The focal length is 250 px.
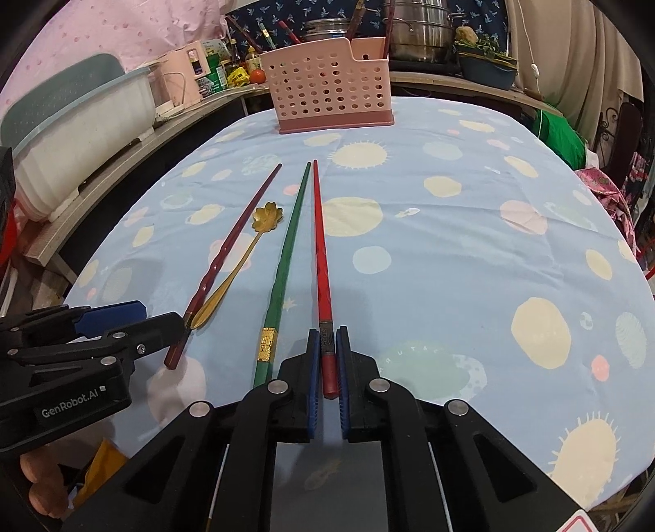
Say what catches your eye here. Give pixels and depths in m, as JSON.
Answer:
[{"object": "bright red chopstick", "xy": [320, 262], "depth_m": 0.159}]

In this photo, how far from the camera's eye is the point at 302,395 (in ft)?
0.25

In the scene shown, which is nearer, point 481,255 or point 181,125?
point 481,255

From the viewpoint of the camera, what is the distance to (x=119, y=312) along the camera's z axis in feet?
0.42

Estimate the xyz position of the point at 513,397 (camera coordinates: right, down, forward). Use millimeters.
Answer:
(91, 60, 90)

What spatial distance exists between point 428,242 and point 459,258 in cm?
2.4

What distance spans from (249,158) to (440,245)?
0.908 ft

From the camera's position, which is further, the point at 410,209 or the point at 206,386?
the point at 410,209

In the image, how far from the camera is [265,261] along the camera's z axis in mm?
174

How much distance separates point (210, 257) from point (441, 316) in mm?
171

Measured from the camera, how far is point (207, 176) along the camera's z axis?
0.30 metres

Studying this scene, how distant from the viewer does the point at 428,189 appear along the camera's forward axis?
0.20m

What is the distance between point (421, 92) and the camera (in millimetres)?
631

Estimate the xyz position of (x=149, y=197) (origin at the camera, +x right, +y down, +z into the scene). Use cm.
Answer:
(-28.3, -12.3, 31.1)

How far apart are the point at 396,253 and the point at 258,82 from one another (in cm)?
108.7

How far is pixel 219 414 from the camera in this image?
0.07 metres

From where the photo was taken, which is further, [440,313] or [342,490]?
[440,313]

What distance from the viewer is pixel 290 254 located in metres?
0.17
